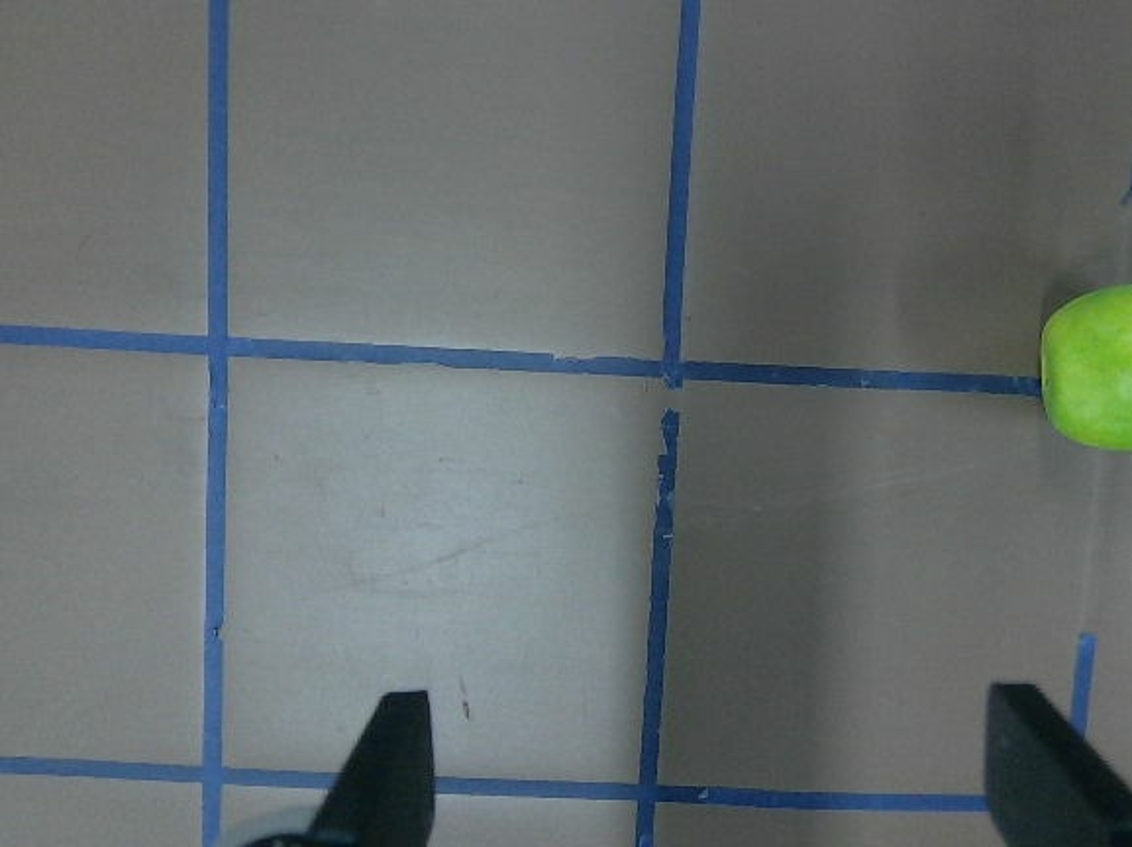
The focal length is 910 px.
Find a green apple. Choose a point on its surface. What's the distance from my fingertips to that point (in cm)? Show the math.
Where the fingertips would meet: at (703, 706), depth ≈ 16.0 cm
Green apple: at (1129, 365), depth ≈ 43.2 cm
Forward = object depth − fingertip depth = 43.2 − 16.0 = 27.2 cm
Right of the fingertips ≈ 22.3 cm
Down from the fingertips ≈ -6.4 cm
Distance = √(forward² + right² + down²) = √(27.2² + 22.3² + (-6.4)²) = 35.8 cm
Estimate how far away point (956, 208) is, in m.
0.482
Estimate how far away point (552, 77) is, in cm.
47.0
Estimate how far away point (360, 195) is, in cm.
47.4
